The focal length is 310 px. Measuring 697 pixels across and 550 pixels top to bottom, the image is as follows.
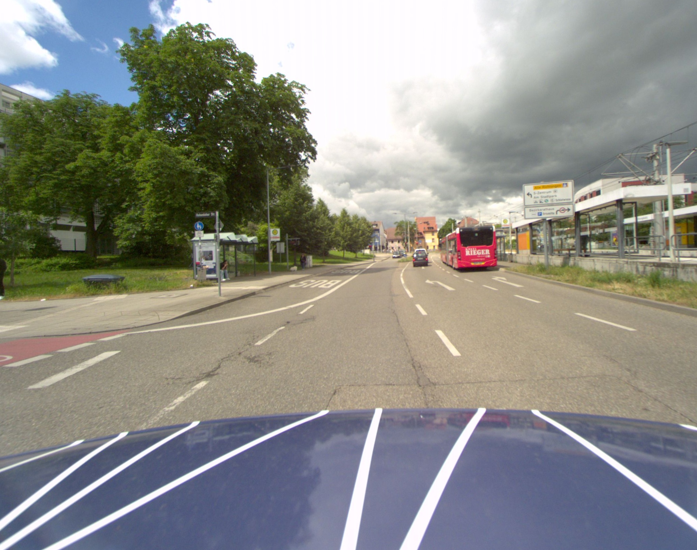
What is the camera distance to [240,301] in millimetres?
11962

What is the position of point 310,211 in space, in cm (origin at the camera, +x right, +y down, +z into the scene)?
(-412, -730, 3477)

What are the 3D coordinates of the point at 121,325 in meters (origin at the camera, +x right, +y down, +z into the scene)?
(-5.78, 1.27, 8.64)

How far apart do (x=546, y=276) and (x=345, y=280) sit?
38.3 feet

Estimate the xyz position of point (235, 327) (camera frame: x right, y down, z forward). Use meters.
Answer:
(-2.78, 1.29, 8.13)

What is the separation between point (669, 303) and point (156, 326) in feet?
41.8

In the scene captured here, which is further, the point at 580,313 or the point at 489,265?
the point at 489,265

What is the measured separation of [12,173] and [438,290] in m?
31.7

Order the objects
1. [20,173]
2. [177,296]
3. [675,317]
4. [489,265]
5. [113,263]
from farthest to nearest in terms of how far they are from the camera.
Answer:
1. [113,263]
2. [20,173]
3. [489,265]
4. [177,296]
5. [675,317]

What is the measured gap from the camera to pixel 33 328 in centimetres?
887

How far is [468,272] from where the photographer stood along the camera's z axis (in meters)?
21.3

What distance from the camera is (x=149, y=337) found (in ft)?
24.8

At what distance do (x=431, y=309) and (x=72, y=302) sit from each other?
42.8 ft

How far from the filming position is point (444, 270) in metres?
24.6

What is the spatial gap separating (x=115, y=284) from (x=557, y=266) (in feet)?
73.1

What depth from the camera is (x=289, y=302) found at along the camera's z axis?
39.4ft

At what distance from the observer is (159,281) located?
54.5 feet

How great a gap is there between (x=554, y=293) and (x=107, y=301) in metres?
16.6

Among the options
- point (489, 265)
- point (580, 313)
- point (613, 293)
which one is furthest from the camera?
point (489, 265)

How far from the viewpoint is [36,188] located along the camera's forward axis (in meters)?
26.5

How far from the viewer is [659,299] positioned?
6.90 m
